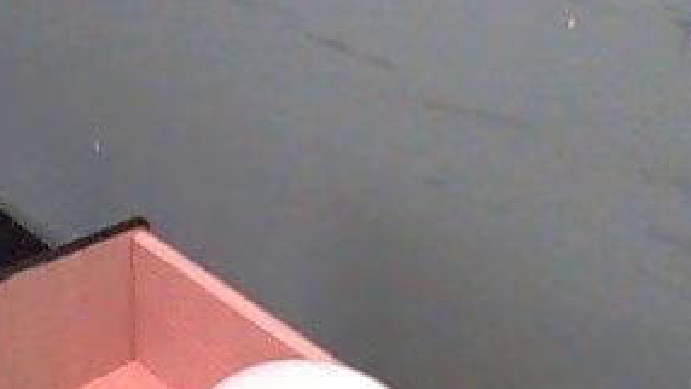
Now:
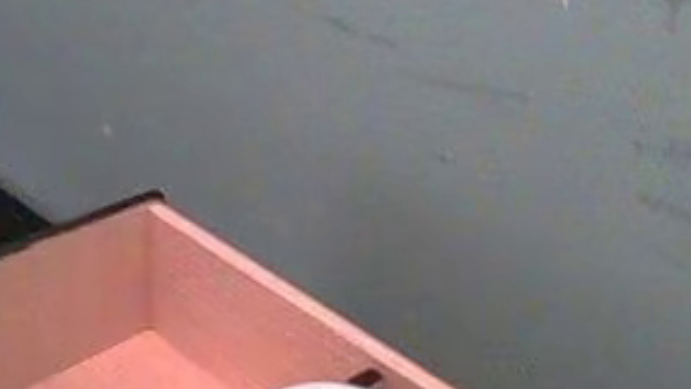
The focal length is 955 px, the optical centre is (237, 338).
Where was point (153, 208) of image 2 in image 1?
[137, 237]
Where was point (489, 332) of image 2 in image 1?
[489, 364]
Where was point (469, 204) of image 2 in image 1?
[469, 232]
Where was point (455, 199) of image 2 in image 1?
[454, 226]
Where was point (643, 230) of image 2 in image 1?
[652, 264]
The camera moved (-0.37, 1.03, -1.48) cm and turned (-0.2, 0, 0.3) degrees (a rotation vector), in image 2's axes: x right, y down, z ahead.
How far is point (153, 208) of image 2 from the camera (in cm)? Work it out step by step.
Match in image 1: (137, 237)
Lens distortion: small
Without the rotation = (137, 237) rotated by (0.2, 0, -0.3) degrees = (136, 234)
Shift in y = 234 - 208 = 26 px
Pixels from centre = 234 - 338 = -104 px
Depth = (focal length × move down - pixels from centre × move ahead) / shift = (955 × 1.03 - (-104) × (-1.48)) / 26 = (983.65 - 153.92) / 26 = 829.73 / 26 = 31.9 cm
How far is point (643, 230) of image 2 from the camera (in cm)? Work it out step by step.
Match in image 1: (652, 264)
Lens distortion: small
Without the rotation = (652, 264) rotated by (0.2, 0, -0.3) degrees = (652, 258)
Shift in y = 258 - 230 = 28 px
Pixels from centre = 258 - 338 = -80 px
Depth = (focal length × move down - pixels from centre × move ahead) / shift = (955 × 1.03 - (-80) × (-1.48)) / 28 = (983.65 - 118.4) / 28 = 865.25 / 28 = 30.9 cm
